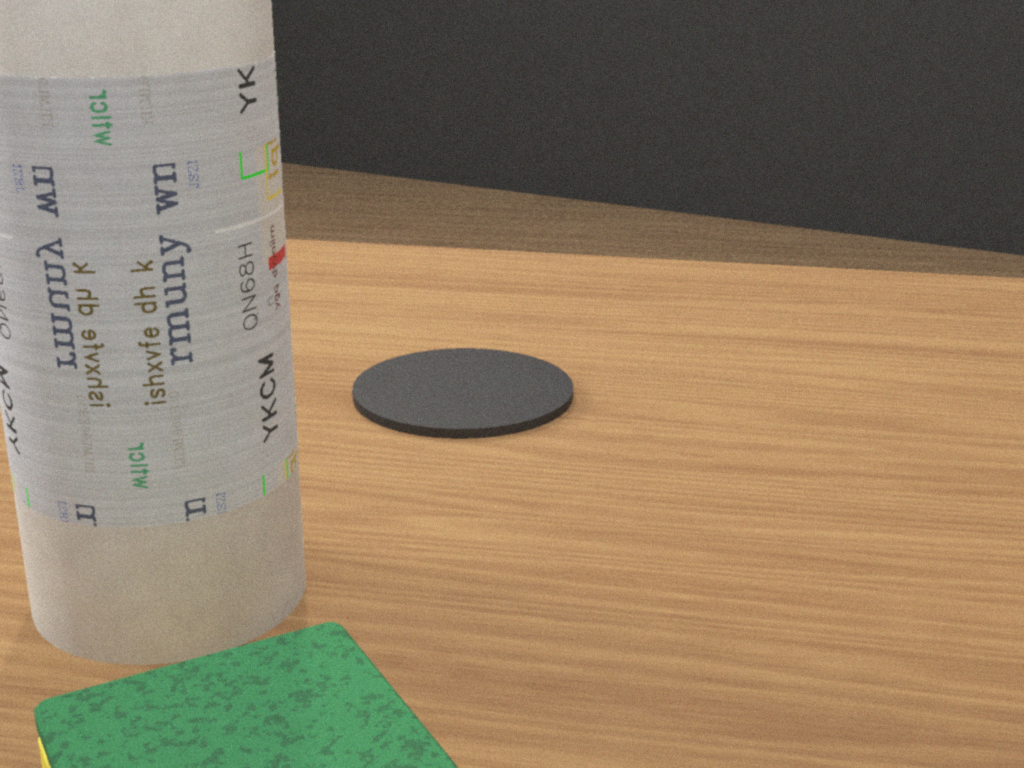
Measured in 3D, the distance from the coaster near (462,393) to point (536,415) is 3.6 cm.
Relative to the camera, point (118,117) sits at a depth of 29.2 cm.
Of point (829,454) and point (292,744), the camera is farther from point (829,454).
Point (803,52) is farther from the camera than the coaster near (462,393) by 286.3 cm.
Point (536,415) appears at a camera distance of 49.0 cm.
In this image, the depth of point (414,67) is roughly 393.0 cm.
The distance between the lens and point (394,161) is 407.0 cm.
